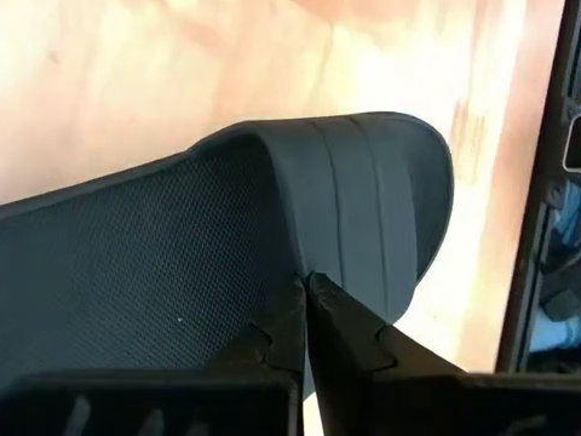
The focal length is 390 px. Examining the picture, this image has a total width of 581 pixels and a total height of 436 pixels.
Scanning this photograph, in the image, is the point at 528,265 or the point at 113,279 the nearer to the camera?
the point at 113,279

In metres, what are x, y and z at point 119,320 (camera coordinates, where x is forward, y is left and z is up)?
(0.119, 0.054, -0.032)

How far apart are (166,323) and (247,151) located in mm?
61

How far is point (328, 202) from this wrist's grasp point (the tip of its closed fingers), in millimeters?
32

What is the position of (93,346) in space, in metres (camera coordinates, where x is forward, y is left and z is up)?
(0.117, 0.062, -0.040)

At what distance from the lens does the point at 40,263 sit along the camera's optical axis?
0.114 m

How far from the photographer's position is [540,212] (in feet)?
0.943

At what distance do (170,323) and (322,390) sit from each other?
6.2 cm

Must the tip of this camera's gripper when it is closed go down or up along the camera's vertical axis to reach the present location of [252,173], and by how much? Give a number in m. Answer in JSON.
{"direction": "up", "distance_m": 0.034}

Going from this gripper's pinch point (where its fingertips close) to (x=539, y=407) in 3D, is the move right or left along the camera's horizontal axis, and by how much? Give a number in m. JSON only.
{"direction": "right", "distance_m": 0.020}

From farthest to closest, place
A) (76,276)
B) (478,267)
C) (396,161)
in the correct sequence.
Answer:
(478,267)
(396,161)
(76,276)

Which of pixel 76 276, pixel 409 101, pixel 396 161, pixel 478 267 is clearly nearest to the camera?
pixel 76 276

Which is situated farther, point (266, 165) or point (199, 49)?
point (199, 49)

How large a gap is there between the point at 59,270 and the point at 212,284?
1.85 inches

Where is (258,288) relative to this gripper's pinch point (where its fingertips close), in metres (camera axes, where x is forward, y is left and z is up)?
(0.014, 0.012, -0.002)

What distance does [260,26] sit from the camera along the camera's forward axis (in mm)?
171

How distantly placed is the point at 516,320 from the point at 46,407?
0.307 metres

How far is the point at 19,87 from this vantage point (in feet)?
0.406

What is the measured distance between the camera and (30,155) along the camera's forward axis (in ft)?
0.414

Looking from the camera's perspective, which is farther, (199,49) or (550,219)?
(550,219)

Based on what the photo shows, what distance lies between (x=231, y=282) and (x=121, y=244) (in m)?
0.037

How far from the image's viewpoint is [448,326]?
245 millimetres

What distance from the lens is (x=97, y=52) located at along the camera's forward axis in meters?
0.136

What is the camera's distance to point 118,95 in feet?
0.460

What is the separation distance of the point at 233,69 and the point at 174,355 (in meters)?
0.115

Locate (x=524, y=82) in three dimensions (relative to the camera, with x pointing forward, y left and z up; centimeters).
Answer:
(27.9, -15.9, 9.2)

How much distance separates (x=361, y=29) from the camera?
0.658 ft
